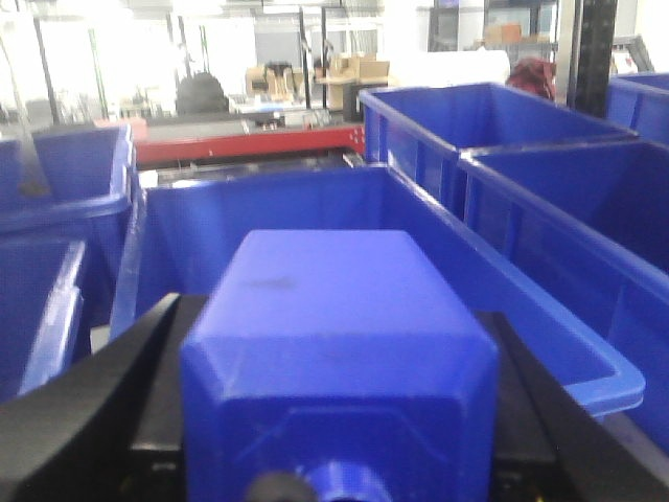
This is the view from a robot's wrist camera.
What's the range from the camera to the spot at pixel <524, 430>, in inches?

about 3.1 in

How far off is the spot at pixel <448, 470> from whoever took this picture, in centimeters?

about 6.8 cm

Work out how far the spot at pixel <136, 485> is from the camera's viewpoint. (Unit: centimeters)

about 8.0 cm

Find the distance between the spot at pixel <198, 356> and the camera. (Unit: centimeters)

about 7.2 cm

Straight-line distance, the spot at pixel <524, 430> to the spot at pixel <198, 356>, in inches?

about 2.0 in

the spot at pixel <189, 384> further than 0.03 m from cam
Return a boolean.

true

